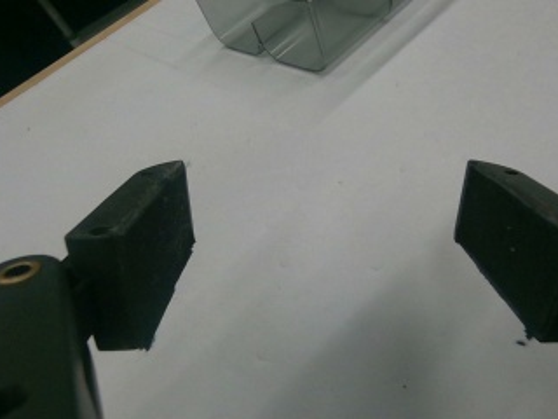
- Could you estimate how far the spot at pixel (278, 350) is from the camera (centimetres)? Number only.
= 13.1
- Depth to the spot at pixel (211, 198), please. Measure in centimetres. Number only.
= 19.1
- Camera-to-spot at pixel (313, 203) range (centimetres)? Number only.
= 16.6
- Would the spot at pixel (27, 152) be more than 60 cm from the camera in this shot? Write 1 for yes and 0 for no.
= 0
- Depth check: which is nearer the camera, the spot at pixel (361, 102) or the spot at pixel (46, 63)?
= spot at pixel (361, 102)
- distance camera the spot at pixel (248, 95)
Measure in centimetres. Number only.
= 23.7
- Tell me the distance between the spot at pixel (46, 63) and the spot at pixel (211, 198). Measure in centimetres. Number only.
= 159.5
